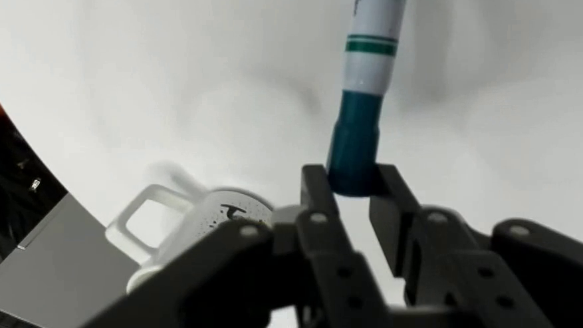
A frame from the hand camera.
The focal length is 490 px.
**Question:** Less than 0.2 m between the lens and the spot at pixel (312, 231)? Yes or no?
**Answer:** Yes.

**Question:** I wonder if the spot at pixel (468, 10) is further away from the camera than the marker at (371, 42). Yes or no?
**Answer:** Yes.

**Question:** Judging by depth only, is the spot at pixel (192, 263) nearer to the viewer than the spot at pixel (360, 163)? Yes or no?
**Answer:** Yes.

**Question:** From the spot at pixel (157, 35), how far is the marker at (371, 42)?
**Answer:** 0.178 m.

